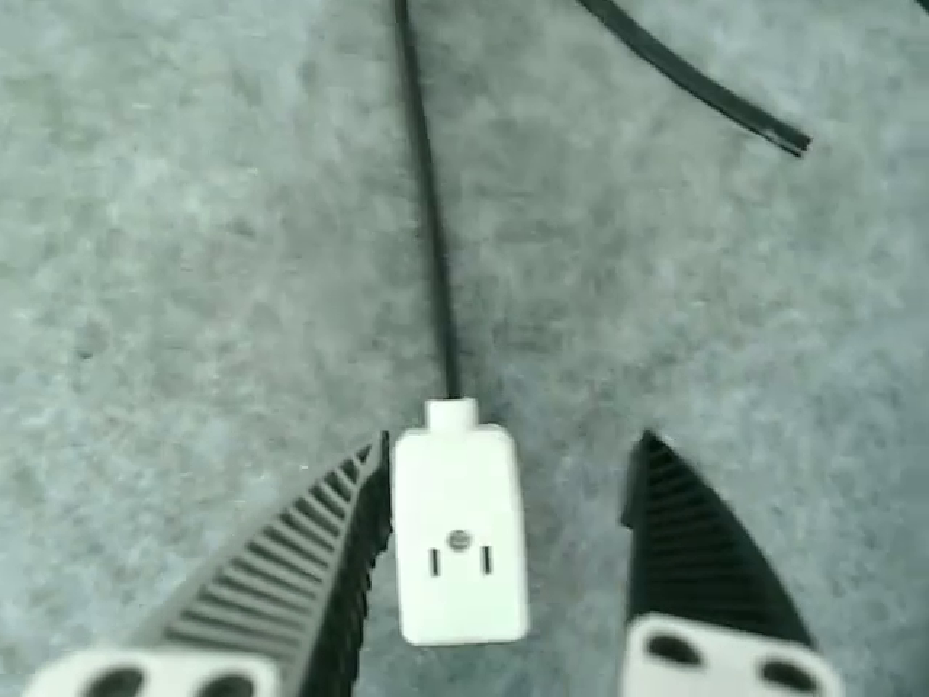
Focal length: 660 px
What's the end-to-end length of the outlet socket at pixel [460, 552], in millimetres? Format: JSON -> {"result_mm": 45}
how wide would u say the outlet socket at pixel [460, 552] is
(Unit: millimetres) Format: JSON -> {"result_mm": 24}
